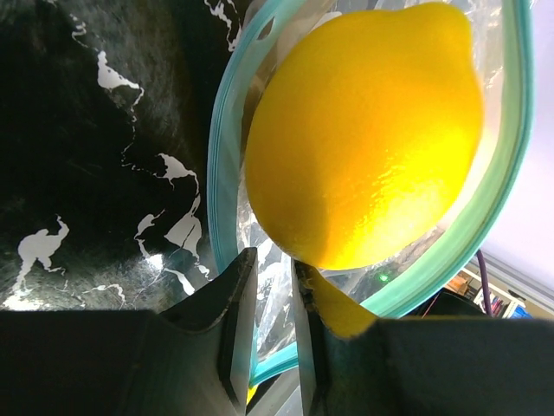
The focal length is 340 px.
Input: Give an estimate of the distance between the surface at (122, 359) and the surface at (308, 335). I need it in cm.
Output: 5.1cm
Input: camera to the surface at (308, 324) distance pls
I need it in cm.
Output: 7.5cm
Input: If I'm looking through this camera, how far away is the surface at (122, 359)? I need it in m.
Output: 0.031m
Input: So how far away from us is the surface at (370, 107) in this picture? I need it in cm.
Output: 8.5cm
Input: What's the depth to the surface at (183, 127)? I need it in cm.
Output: 10.0cm
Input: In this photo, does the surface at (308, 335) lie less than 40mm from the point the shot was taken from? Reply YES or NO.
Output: NO
